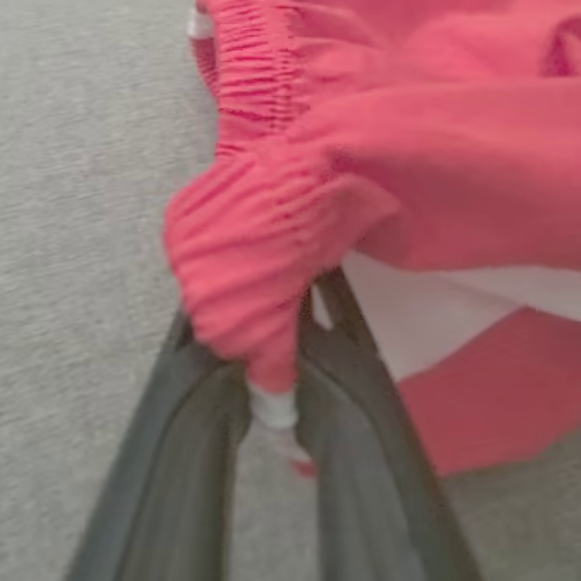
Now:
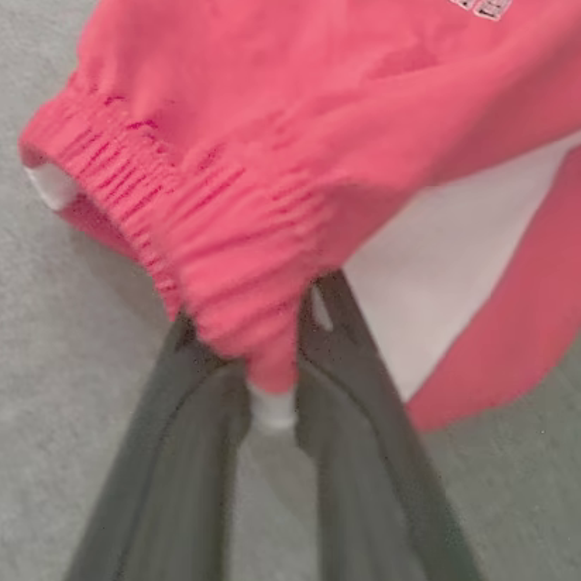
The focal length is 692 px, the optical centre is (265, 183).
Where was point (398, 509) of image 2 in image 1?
on the gripper
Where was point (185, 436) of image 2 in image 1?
on the gripper
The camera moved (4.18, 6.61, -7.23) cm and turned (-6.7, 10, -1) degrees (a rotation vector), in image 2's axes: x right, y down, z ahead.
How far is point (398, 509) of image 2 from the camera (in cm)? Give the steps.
In image 1: it moves with the camera, so can't triangulate
Estimated depth ≈ 6.3 cm
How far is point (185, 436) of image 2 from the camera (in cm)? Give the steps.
In image 1: it moves with the camera, so can't triangulate
Estimated depth ≈ 6.6 cm
